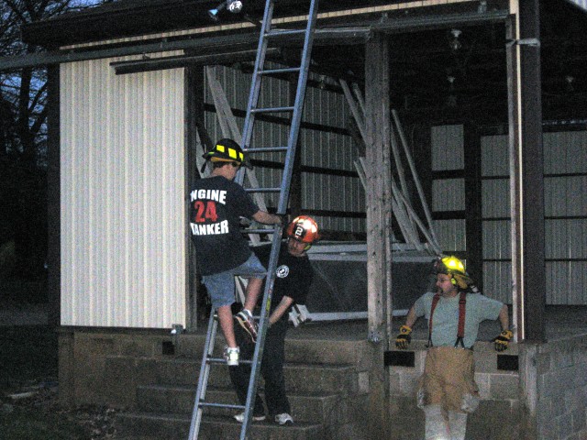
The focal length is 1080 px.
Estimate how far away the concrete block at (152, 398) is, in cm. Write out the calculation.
Opposite edges: (136, 399), (169, 399)
True span ~ 32.1 cm
Span in the image = 169 - 136 = 33 px
Distance = focal length * true span / span in the image = 1080 * 32.1 / 33 = 1050.5 cm
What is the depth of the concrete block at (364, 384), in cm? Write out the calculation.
Opposite edges: (362, 371), (364, 393)
True span ~ 21.4 cm
Span in the image = sqrt((364 - 362)**2 + (393 - 371)**2) = 22 px
Distance = focal length * true span / span in the image = 1080 * 21.4 / 22 = 1050.5 cm
